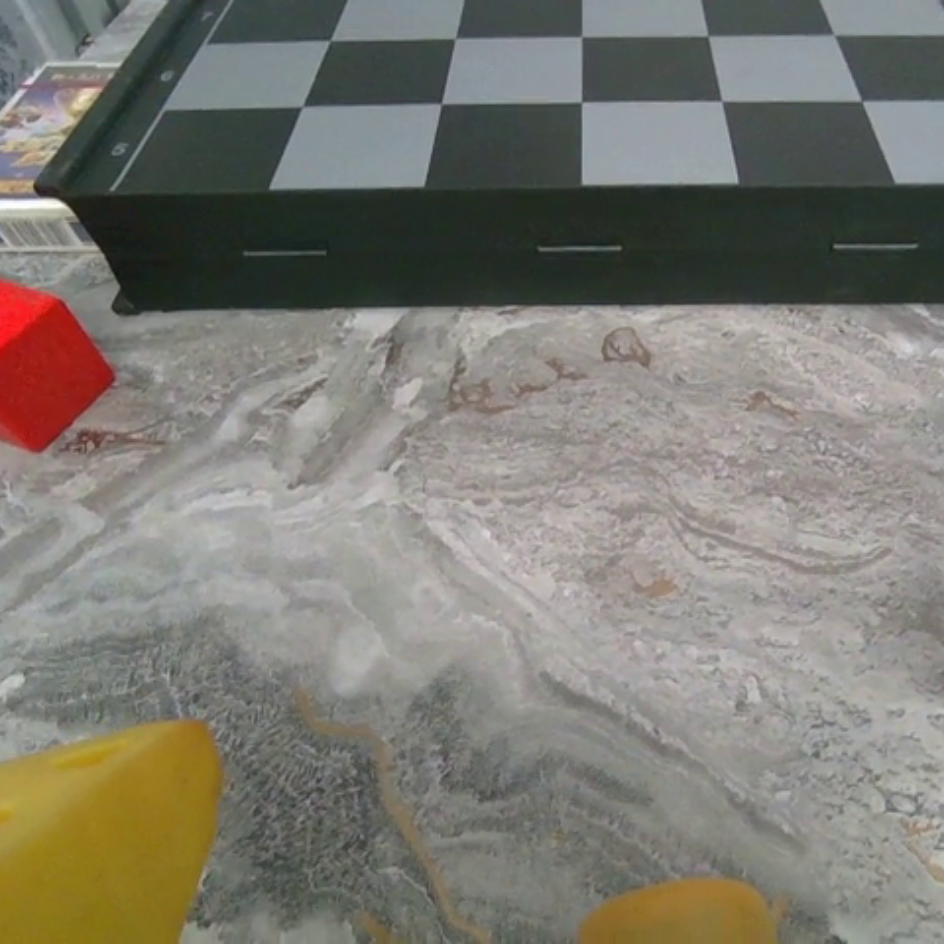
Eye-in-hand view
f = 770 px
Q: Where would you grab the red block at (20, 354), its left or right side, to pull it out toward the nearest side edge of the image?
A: Left.
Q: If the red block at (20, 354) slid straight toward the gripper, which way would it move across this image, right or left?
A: Right.
